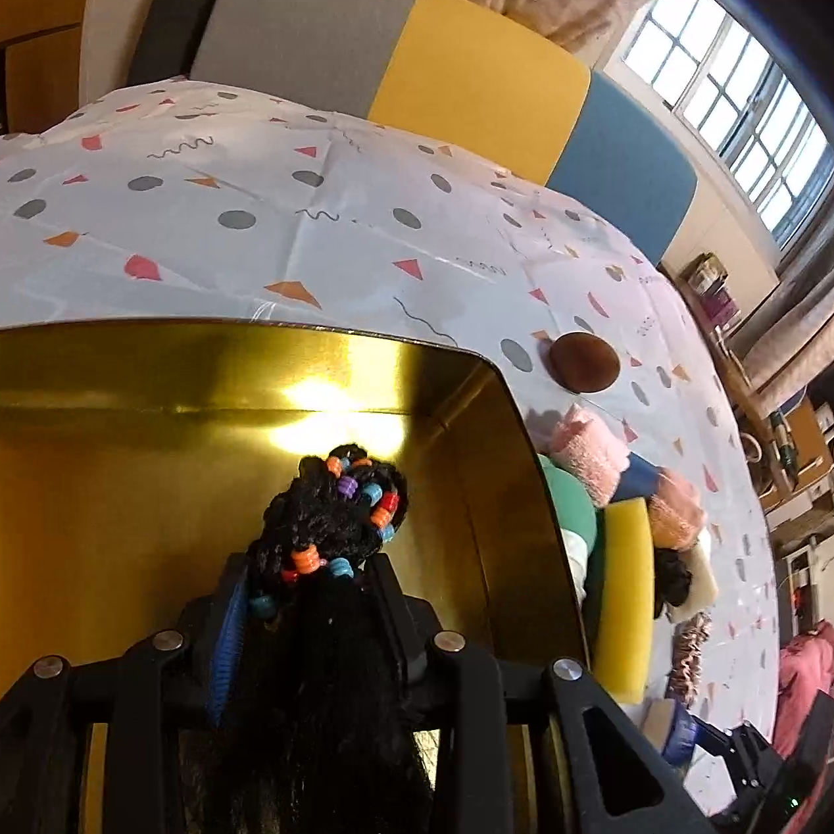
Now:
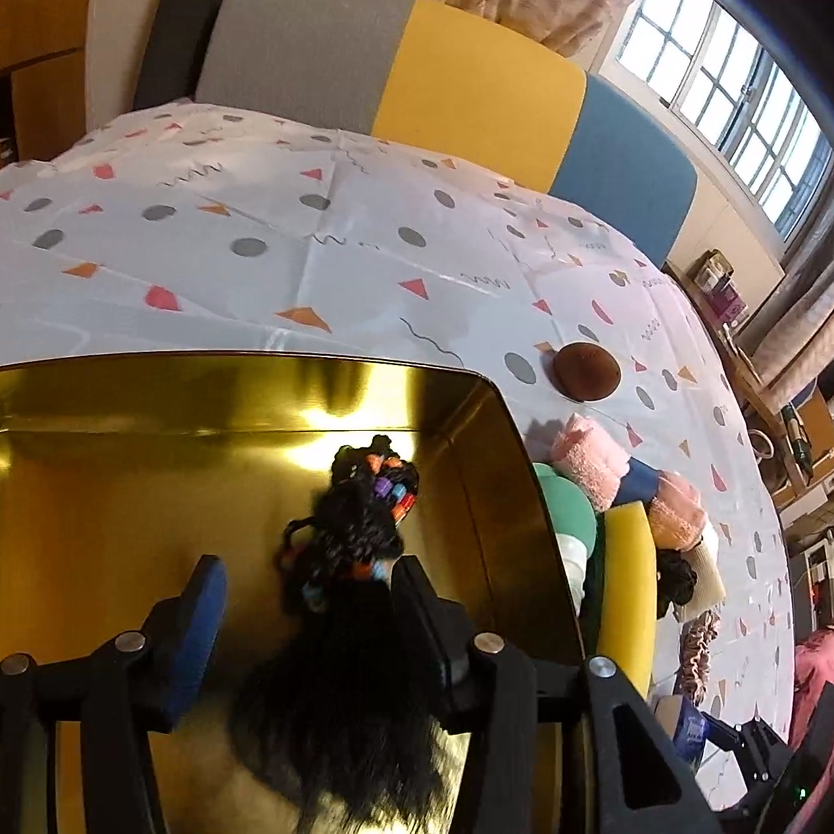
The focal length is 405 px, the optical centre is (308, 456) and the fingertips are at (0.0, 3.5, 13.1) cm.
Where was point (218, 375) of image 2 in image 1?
[199, 347]
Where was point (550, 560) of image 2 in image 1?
[554, 555]
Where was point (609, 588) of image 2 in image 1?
[609, 586]
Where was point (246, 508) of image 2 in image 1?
[227, 493]
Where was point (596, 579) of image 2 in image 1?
[596, 576]
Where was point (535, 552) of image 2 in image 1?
[537, 546]
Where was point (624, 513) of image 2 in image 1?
[625, 509]
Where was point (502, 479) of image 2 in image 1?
[502, 468]
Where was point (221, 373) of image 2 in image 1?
[203, 345]
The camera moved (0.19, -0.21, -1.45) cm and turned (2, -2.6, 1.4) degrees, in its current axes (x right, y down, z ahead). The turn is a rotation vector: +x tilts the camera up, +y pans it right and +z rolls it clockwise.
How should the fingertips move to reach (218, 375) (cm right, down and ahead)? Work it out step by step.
In image 1: (199, 347)
Lens distortion: too large to triangulate
Estimated depth ≈ 16.3 cm
Right of the camera ≈ -3.7 cm
Down from the camera ≈ -3.4 cm
Offset = (right, down, depth) - fingertips = (-3.7, -3.4, 16.3) - (0.0, 3.5, 13.1) = (-3.7, -6.9, 3.2) cm
If I closed now, would that point be between the fingertips? no
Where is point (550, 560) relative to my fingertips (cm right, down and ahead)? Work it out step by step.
In image 1: (554, 555)
Lens distortion: significant, but it mostly cancels in the depth
Corrected for the turn = (554, 555) rotated by (-2, 2.6, -1.4) degrees = (585, 567)
Disparity in x = 585 - 550 = 35 px
Pixels from centre = 585 - 308 = 277 px
Depth = (focal length × move right - pixels from centre × move ahead) / disparity = (405 × 0.19 - 277 × (-1.45)) / 35 = (76.95 - (-401.65)) / 35 = 478.6 / 35 = 13.7 cm
Right of the camera ≈ 9.7 cm
Down from the camera ≈ 4.2 cm
Offset = (right, down, depth) - fingertips = (9.7, 4.2, 13.7) - (0.0, 3.5, 13.1) = (9.7, 0.7, 0.6) cm
If I closed now, would that point be between the fingertips? no
